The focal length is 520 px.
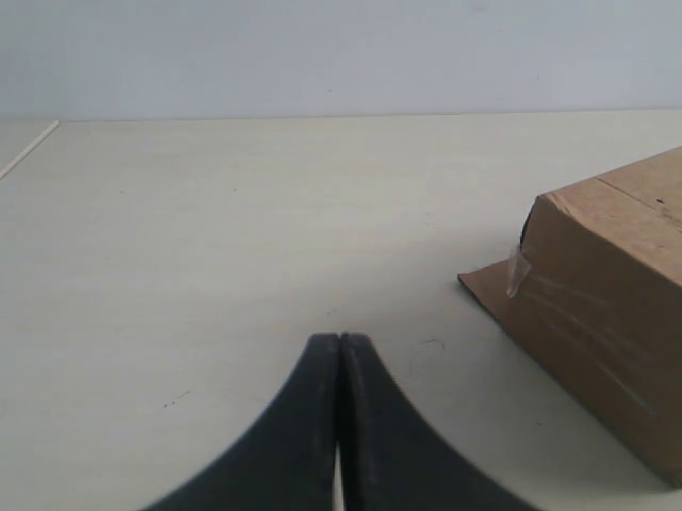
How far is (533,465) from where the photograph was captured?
0.278 meters

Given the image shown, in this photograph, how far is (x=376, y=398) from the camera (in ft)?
0.286

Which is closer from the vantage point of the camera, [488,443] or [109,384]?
[488,443]

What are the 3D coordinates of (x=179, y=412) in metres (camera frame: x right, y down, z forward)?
(-0.094, 0.107, 0.311)

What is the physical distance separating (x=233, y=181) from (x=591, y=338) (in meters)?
0.364

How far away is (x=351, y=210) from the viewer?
0.484 metres

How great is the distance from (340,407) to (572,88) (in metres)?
0.660

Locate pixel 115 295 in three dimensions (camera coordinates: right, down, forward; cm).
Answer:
(-16.8, 4.8, 39.6)

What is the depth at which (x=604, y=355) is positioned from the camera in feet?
0.923

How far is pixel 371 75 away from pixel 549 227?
394 mm

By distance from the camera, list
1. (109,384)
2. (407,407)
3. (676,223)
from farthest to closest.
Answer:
(109,384), (676,223), (407,407)

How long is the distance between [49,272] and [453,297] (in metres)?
0.317

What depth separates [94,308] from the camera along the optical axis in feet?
1.266

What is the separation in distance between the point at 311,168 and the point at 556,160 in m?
0.259

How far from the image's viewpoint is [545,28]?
0.605 m

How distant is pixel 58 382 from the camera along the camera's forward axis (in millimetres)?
332

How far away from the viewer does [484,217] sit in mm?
470

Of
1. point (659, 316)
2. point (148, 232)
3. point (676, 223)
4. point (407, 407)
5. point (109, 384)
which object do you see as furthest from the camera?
point (148, 232)

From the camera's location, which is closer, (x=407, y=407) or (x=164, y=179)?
(x=407, y=407)

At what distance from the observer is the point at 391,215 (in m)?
0.476

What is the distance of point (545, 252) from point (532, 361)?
3.06 inches

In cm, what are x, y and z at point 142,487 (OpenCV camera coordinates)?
(-10.2, 13.3, 27.6)
